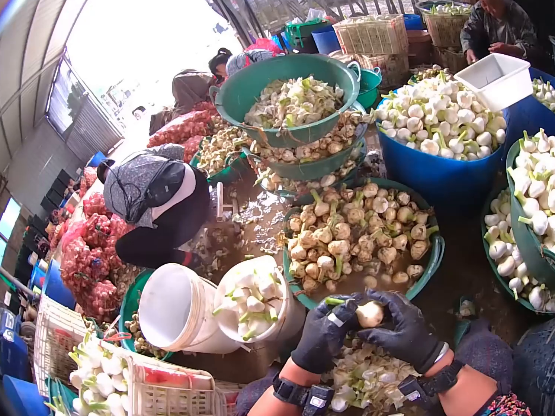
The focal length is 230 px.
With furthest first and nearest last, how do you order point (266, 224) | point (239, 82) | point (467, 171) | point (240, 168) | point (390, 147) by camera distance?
point (240, 168) > point (266, 224) > point (239, 82) > point (390, 147) > point (467, 171)

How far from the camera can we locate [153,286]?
0.740m

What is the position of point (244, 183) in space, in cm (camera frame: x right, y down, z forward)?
(-22.0, -16.4, 150.0)

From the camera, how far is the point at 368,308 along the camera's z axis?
305mm

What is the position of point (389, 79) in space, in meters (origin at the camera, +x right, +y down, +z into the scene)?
(0.953, -1.152, 1.617)

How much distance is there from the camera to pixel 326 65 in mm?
858

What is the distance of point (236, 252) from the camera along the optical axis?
1.188m

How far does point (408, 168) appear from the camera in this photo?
0.711 m

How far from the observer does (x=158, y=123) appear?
2.368 metres

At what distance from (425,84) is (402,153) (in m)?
0.394

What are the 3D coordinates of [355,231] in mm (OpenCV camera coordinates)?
(255, 78, 723)

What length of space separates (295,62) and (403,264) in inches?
39.04

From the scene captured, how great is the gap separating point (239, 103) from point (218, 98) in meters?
0.157

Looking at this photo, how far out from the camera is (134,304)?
1051mm

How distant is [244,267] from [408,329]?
0.629 m

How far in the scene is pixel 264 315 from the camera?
2.042ft

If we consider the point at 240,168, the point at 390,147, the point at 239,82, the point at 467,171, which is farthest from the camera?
the point at 240,168

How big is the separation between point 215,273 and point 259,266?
1.518 ft

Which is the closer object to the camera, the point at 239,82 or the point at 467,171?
the point at 467,171

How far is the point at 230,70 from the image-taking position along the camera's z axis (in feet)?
4.974

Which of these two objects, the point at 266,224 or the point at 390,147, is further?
the point at 266,224

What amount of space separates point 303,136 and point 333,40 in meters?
2.102

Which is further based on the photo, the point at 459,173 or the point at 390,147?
the point at 390,147
